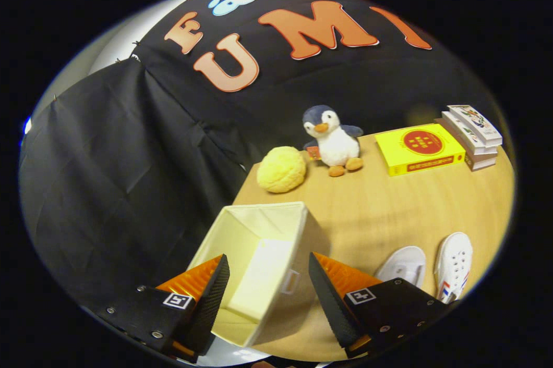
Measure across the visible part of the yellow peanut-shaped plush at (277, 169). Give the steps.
Real span ≈ 14.4 cm
Opposite edges: (257, 169), (305, 169)
Span in the image = 305 - 257 = 48 px
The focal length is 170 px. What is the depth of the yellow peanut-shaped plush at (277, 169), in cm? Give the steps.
Depth = focal length · real span / span in the image = 170 · 14.4 / 48 = 51.0 cm
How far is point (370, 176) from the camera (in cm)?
40.0
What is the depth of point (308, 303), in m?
0.222
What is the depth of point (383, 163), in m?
0.398
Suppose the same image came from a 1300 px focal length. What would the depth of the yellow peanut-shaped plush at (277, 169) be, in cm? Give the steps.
Depth = focal length · real span / span in the image = 1300 · 14.4 / 48 = 390.0 cm
